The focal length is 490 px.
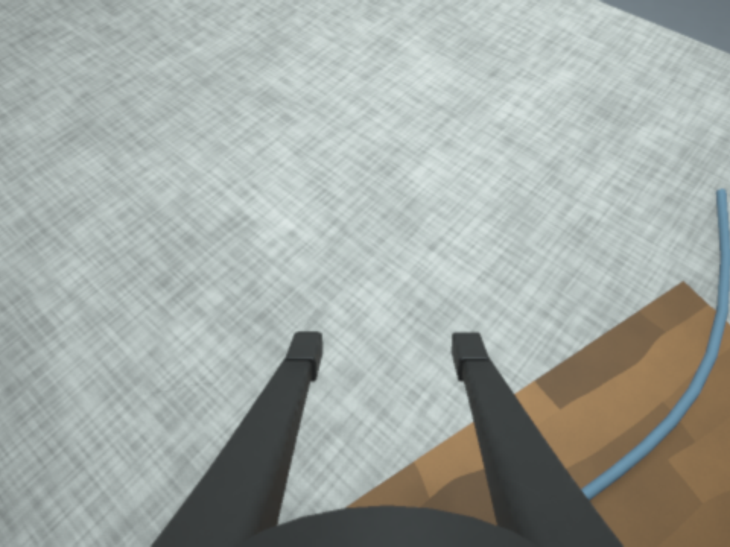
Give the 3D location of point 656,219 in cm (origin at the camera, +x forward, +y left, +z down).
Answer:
(29.0, -17.8, -3.3)

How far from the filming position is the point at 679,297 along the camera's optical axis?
10.37 inches

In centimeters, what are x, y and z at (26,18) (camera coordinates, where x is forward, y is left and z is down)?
(43.0, 28.8, -21.8)

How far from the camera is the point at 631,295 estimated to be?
0.266 metres

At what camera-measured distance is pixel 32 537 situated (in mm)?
227

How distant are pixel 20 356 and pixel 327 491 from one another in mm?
184

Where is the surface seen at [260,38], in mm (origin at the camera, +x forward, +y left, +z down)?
(399, 84, -190)

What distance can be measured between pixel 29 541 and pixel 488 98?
0.368 metres

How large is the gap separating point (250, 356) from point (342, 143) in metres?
0.159

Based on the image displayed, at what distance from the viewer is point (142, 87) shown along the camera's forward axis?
37.7 cm

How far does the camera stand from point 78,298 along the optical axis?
0.288 m

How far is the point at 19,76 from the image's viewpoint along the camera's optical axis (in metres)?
0.391

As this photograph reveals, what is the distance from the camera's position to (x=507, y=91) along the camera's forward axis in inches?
13.88

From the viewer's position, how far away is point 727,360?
0.801 ft

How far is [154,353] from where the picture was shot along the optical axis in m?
0.268

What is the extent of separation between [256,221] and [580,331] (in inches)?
7.91

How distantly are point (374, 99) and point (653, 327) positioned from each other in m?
0.237

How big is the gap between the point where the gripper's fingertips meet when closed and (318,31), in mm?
321

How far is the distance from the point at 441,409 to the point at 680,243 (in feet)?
0.576
